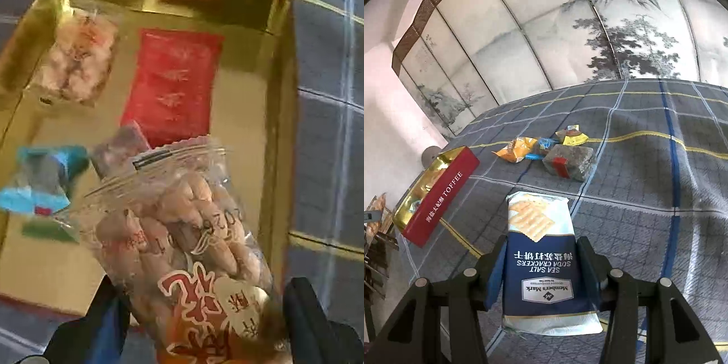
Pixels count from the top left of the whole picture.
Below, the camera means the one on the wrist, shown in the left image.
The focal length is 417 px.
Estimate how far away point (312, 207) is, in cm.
24.8
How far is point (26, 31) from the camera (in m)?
0.239
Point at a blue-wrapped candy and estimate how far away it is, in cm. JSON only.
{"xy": [37, 178], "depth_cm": 20.9}
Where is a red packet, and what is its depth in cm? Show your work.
Location: (172, 83)
Opposite edges: (132, 82), (212, 95)
Apparent size = √((212 - 132)² + (95 - 82)²) = 81 px
Actual size ≈ 5.1 cm
Depth = focal length × actual size / apparent size = 417 × 5.1 / 81 = 26.3 cm
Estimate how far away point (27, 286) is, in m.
0.210
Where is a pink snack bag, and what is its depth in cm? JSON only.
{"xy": [77, 56], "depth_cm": 25.7}
